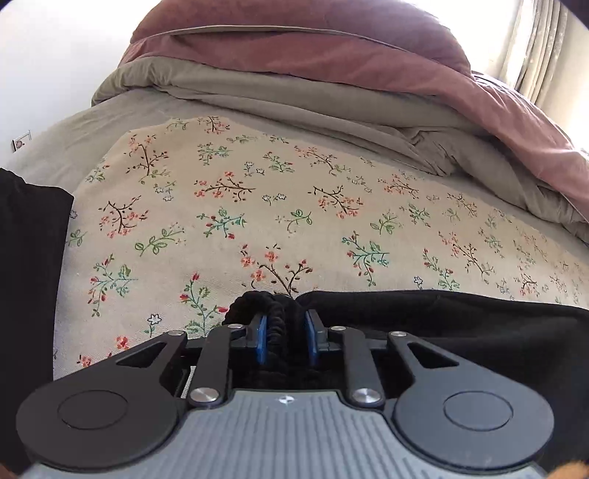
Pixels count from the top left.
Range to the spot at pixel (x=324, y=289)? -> About 20.3 cm from the camera.
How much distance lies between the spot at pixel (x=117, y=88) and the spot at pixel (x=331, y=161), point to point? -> 50.8 cm or so.
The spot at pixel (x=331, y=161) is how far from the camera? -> Depth: 32.6 cm.
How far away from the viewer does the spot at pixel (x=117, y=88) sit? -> Estimated at 44.1 cm.
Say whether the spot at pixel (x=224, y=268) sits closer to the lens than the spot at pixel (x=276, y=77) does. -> Yes.
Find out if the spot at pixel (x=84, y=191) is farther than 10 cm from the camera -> Yes.
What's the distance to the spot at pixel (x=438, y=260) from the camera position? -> Maybe 24.0 cm.
